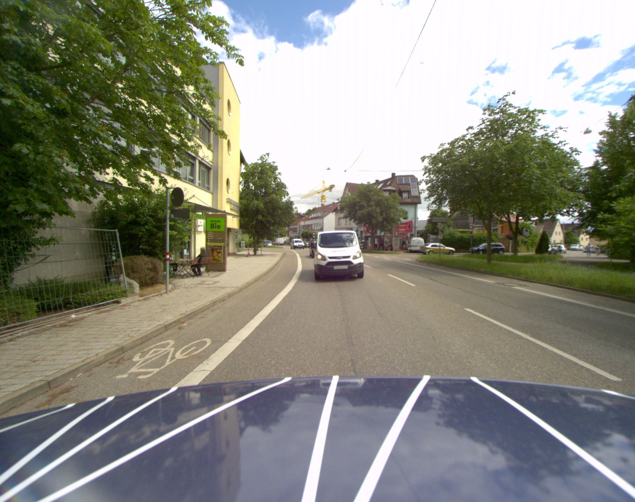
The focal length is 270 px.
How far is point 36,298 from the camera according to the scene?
22.7 feet

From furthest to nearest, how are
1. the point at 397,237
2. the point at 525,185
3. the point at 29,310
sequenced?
the point at 397,237
the point at 525,185
the point at 29,310

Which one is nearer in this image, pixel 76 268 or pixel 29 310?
pixel 29 310

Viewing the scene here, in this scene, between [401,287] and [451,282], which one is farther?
[451,282]

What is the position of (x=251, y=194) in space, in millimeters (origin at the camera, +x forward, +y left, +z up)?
(26871, 6349, 5544)

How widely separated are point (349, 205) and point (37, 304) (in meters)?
30.7

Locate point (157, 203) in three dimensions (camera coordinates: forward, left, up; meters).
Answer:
(9.59, 5.42, 1.62)

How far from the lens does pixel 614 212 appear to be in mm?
15475

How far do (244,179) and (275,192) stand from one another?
315cm

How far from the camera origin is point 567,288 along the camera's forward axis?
860 cm

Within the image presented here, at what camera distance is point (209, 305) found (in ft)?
24.8

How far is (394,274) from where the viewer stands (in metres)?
12.4

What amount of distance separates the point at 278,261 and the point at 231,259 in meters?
4.93

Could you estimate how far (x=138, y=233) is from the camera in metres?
9.37

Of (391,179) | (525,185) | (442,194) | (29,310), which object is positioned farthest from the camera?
(391,179)

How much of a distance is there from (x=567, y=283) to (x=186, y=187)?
62.6ft

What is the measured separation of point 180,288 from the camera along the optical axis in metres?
10.4

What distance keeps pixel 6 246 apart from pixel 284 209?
23.2m

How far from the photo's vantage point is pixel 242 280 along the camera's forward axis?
1213cm

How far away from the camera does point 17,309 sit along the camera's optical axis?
5648 mm

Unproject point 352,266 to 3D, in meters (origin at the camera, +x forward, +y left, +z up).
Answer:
(10.43, -1.40, -0.61)

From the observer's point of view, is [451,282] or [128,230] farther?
[451,282]

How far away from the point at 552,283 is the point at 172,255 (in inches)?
550
